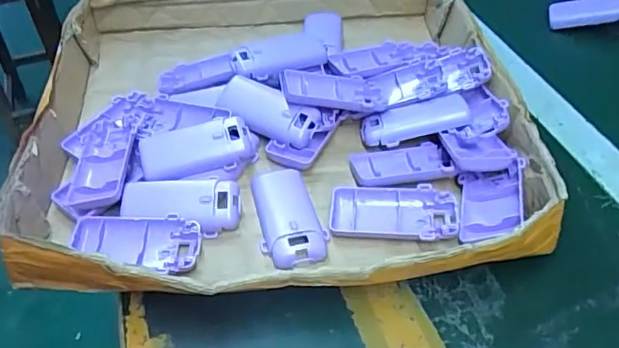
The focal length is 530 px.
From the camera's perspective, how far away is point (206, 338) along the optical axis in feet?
1.200

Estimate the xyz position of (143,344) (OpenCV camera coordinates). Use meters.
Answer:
(-0.114, 0.116, 0.361)

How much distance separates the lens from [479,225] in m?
0.398

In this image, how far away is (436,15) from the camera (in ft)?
1.932

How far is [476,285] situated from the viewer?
0.396 meters

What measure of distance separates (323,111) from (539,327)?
0.775 ft

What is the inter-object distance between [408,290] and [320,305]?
64 millimetres

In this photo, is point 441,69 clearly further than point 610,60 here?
No

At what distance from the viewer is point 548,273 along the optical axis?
0.405 m

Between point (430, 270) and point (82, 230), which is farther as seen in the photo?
point (82, 230)

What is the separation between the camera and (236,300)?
0.390 metres

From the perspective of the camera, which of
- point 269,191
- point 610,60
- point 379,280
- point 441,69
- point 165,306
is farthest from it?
point 610,60

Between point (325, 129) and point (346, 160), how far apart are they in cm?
3.4

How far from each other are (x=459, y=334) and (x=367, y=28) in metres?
0.373

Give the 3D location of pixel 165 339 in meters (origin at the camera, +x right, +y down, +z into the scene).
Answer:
(-0.099, 0.113, 0.363)

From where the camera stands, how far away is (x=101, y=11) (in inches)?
22.52

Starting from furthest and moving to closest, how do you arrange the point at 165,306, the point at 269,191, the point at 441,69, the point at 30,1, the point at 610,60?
the point at 30,1 → the point at 610,60 → the point at 441,69 → the point at 269,191 → the point at 165,306

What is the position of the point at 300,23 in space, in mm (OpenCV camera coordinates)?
(-11, -181, 620)

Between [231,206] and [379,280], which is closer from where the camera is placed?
[379,280]

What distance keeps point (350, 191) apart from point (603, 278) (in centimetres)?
19.2

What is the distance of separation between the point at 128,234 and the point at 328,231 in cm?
15.4

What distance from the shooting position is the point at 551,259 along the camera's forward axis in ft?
1.344

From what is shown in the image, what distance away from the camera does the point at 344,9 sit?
0.619 m
